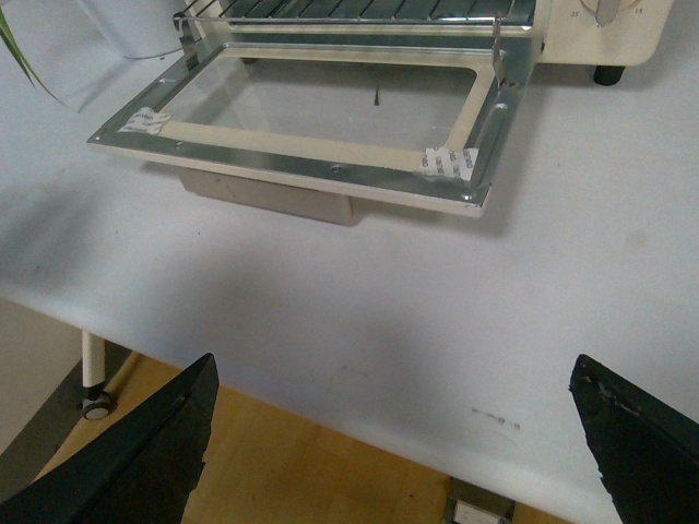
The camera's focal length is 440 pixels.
Question: Compare the spot at pixel (x=132, y=146) with the spot at pixel (x=477, y=409): which one is closer to the camera? Use a full sentence.
Answer: The spot at pixel (x=132, y=146) and the spot at pixel (x=477, y=409) differ in depth, and the closer of them is the spot at pixel (x=477, y=409).

Question: Compare the spot at pixel (x=500, y=206) with the spot at pixel (x=512, y=371): which one is closer to the camera? Use a full sentence.
Answer: The spot at pixel (x=500, y=206) and the spot at pixel (x=512, y=371) differ in depth, and the closer of them is the spot at pixel (x=512, y=371).

Question: Compare the spot at pixel (x=559, y=318) with the spot at pixel (x=223, y=145): which one is closer to the camera? Use a full sentence.
Answer: The spot at pixel (x=559, y=318) and the spot at pixel (x=223, y=145) differ in depth, and the closer of them is the spot at pixel (x=559, y=318).

Question: Measure the straight-line distance from the spot at pixel (x=500, y=206) to the spot at pixel (x=512, y=371). Use a full sentence.
Answer: Measured point to point, the spot at pixel (x=500, y=206) and the spot at pixel (x=512, y=371) are 10.5 centimeters apart.

Question: Work out how far the spot at pixel (x=174, y=224) is from the camera's viewpoint. Use a full sentence.
Answer: In this image, the depth of the spot at pixel (x=174, y=224) is roughly 31.3 centimeters.

